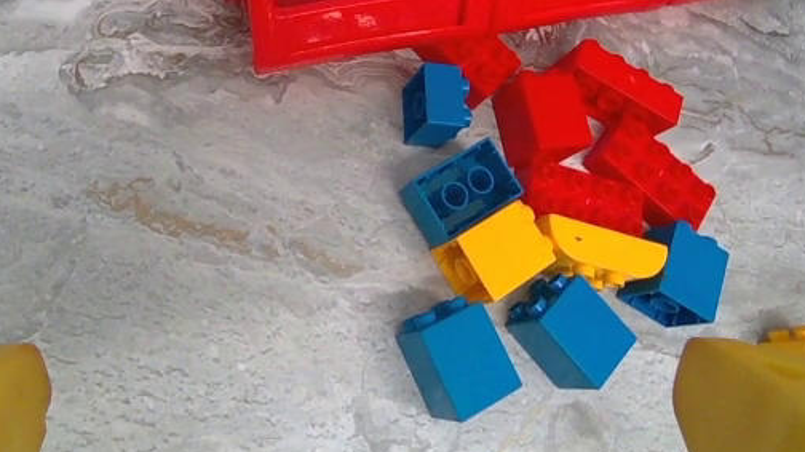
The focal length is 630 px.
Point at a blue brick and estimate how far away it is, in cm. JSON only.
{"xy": [681, 296], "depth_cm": 29.1}
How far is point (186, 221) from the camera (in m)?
0.275
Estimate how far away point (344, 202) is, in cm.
29.7
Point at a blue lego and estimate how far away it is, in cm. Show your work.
Position in the image: (457, 356)
Endpoints: (431, 309), (481, 409)
Span in the image = √((481 - 431)² + (409 - 309)²) = 112 px
Physical span ≈ 4.3 cm
Depth = focal length × physical span / span in the image = 630 × 4.3 / 112 = 24.2 cm
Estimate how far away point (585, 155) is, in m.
0.342
